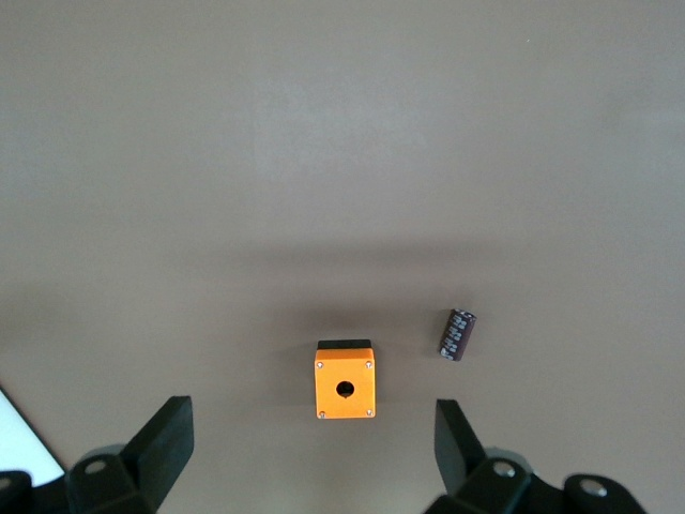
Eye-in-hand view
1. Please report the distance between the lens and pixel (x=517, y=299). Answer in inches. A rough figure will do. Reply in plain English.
Around 21 inches.
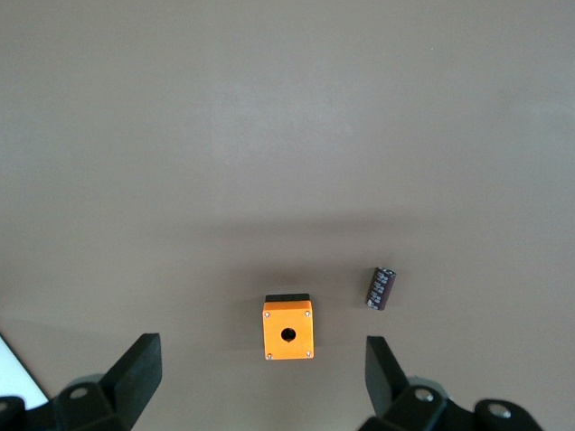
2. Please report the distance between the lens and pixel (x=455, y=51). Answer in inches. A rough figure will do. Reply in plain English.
Around 20 inches.
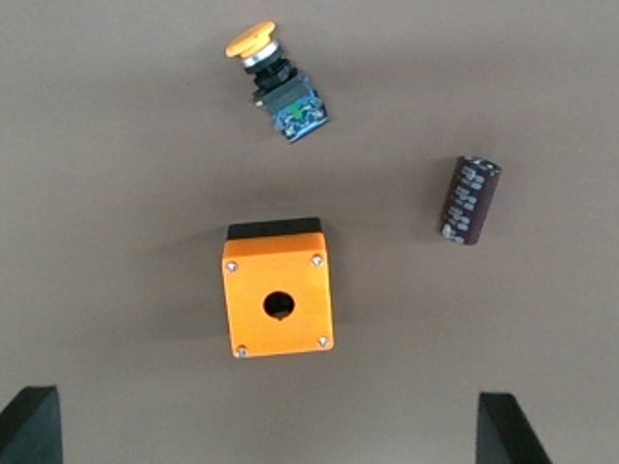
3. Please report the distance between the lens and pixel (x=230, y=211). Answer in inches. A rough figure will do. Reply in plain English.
Around 21 inches.
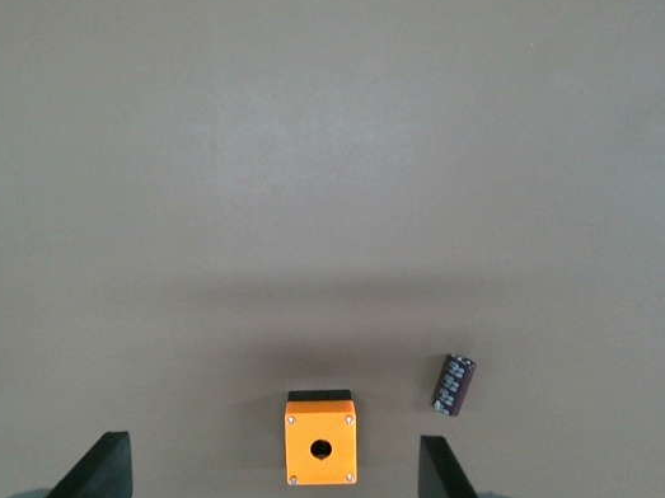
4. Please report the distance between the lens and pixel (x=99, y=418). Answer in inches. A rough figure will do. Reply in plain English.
Around 21 inches.
